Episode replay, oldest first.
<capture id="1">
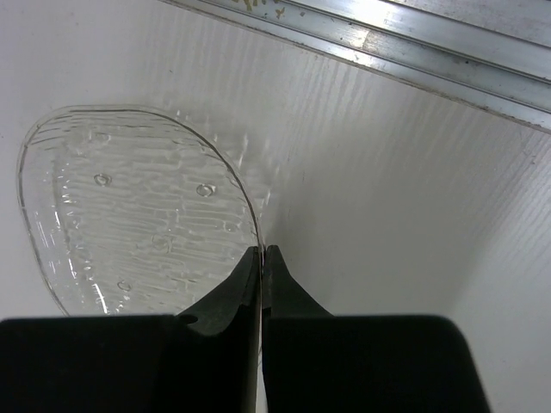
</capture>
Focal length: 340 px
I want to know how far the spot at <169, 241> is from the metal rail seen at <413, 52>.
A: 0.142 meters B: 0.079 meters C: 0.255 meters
A
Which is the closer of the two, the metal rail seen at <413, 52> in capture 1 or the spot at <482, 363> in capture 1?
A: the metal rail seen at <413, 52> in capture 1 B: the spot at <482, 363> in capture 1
A
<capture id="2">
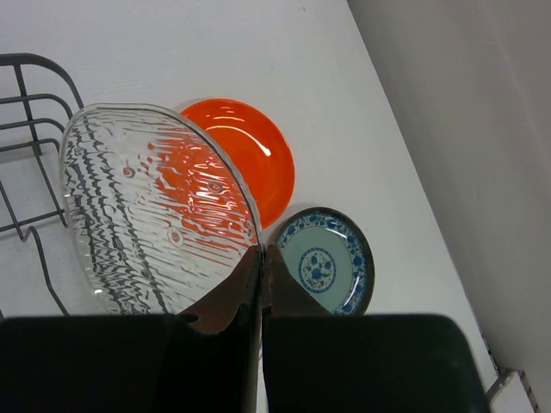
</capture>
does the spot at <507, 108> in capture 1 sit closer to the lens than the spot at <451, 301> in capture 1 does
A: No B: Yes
B
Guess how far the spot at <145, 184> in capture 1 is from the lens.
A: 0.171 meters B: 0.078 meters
A
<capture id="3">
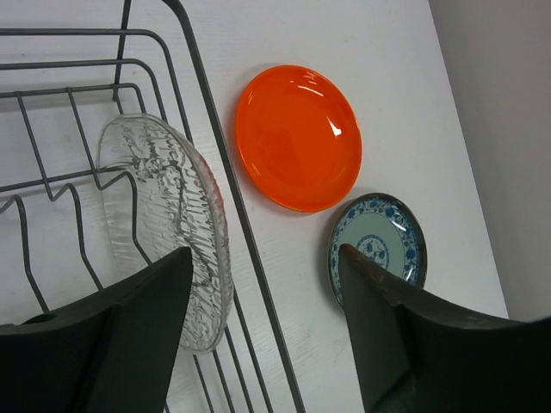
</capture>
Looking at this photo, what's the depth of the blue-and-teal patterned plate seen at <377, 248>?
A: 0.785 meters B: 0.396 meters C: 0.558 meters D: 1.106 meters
B
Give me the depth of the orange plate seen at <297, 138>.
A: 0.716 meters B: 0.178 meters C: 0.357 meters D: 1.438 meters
C
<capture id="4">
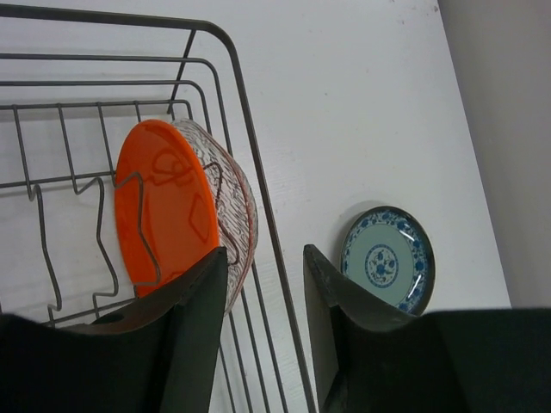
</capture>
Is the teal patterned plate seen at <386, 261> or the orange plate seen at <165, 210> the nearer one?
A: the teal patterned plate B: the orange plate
B
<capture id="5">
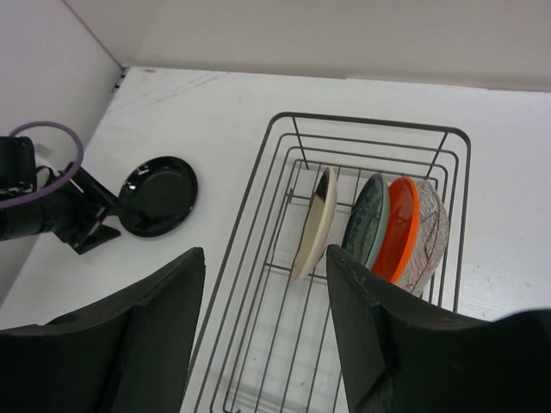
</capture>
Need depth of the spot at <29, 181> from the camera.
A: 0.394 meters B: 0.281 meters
A
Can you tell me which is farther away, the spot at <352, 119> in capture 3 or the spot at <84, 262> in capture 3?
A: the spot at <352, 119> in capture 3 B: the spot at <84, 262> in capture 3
A
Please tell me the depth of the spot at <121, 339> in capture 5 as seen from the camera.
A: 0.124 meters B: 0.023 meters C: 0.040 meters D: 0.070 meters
D
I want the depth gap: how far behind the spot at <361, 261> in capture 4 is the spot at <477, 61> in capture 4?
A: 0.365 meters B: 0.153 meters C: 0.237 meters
B
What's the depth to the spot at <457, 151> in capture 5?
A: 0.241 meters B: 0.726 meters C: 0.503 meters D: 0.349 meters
C
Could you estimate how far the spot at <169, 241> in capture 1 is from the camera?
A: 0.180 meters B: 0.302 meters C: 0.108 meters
A
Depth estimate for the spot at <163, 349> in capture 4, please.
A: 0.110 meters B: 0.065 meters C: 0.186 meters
B
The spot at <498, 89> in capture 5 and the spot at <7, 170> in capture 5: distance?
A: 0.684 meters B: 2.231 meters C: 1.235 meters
A
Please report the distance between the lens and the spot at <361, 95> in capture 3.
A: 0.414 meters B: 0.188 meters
A
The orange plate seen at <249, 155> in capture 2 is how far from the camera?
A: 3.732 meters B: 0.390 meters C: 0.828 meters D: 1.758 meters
B
